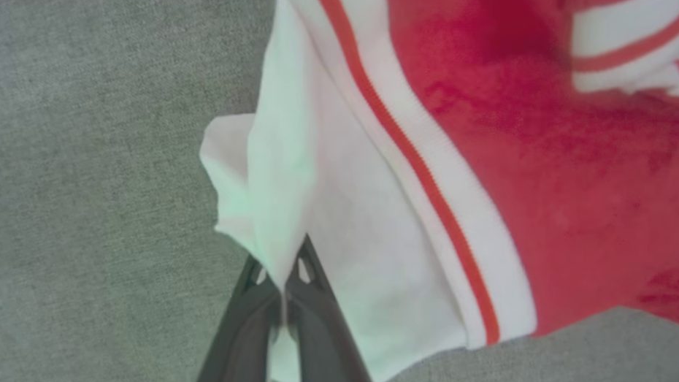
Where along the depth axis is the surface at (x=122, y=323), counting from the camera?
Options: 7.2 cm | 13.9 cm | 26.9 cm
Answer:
13.9 cm
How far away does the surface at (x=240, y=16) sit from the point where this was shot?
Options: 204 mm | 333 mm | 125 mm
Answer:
125 mm
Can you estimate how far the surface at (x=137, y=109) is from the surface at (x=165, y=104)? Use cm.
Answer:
1.1 cm
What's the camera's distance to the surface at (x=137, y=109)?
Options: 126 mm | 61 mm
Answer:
126 mm
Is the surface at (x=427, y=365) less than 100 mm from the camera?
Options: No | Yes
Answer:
No
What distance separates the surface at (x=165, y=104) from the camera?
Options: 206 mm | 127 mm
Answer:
127 mm
